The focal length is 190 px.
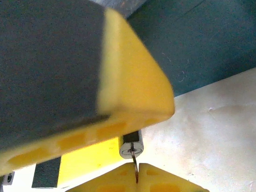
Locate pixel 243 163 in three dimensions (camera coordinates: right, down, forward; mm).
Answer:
(59, 34, 89)

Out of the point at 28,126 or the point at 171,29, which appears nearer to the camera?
the point at 28,126

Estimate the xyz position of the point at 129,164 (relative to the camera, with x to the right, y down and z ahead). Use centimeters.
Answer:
(0.1, 3.3, 8.7)

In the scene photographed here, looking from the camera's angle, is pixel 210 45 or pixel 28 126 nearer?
pixel 28 126

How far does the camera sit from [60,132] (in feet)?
0.120

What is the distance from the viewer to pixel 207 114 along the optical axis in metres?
0.116

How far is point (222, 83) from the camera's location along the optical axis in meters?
0.116

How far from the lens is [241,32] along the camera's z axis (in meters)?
0.085

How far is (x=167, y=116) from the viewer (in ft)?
0.197

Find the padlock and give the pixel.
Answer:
[131, 146]

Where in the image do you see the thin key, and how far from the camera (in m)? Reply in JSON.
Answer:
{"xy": [135, 165], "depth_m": 0.086}

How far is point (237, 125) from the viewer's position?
99 mm

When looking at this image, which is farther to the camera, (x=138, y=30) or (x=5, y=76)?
(x=138, y=30)

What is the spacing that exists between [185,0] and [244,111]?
0.222 ft

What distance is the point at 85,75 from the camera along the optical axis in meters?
0.041

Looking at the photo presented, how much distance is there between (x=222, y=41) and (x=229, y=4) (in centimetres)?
2.0

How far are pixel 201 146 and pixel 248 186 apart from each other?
1.25 inches

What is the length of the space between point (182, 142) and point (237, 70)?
5.7 centimetres

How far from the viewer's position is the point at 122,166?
85 millimetres
